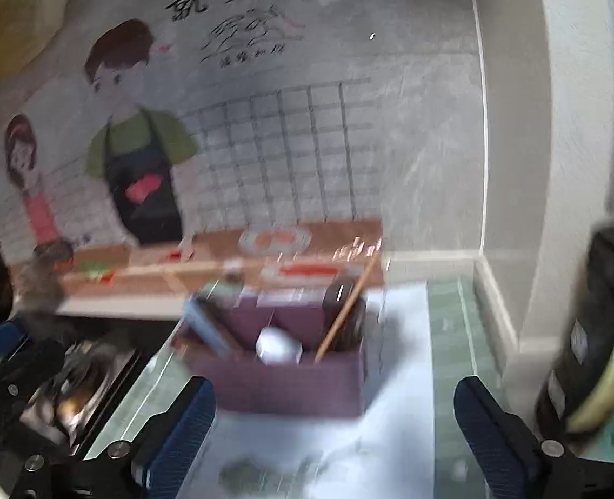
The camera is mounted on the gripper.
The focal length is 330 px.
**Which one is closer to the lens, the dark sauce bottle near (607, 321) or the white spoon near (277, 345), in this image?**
the dark sauce bottle

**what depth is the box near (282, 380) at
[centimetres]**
29.1 cm

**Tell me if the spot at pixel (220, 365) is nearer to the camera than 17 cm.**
no

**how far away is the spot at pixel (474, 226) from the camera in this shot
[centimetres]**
43.5 cm

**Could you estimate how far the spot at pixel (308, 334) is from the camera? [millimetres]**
343 mm

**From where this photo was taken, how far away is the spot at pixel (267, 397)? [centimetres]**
30.8 cm

